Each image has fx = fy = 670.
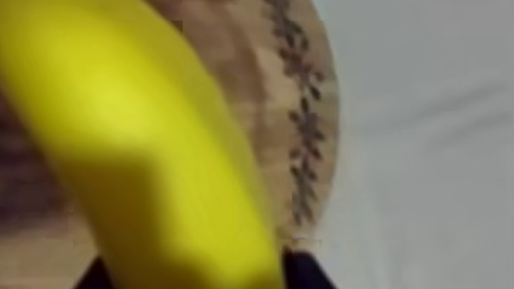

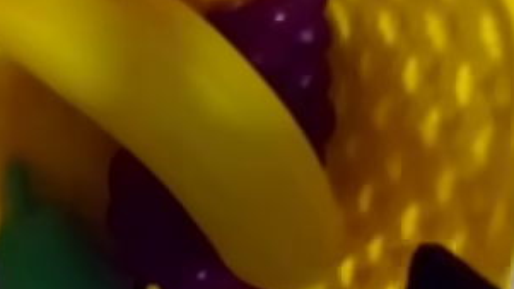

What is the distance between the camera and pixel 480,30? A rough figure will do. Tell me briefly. It's 17 cm away.
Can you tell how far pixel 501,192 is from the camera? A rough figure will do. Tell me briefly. It's 17 cm away.
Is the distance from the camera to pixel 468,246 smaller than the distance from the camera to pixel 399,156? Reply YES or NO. YES
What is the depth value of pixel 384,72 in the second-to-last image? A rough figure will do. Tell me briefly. Depth: 43 cm.
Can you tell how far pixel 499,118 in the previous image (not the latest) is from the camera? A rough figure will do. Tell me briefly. That's 47 cm.
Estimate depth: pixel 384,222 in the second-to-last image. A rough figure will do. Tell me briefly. It's about 44 cm away.
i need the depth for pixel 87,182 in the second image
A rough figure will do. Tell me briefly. Somewhere near 23 cm.
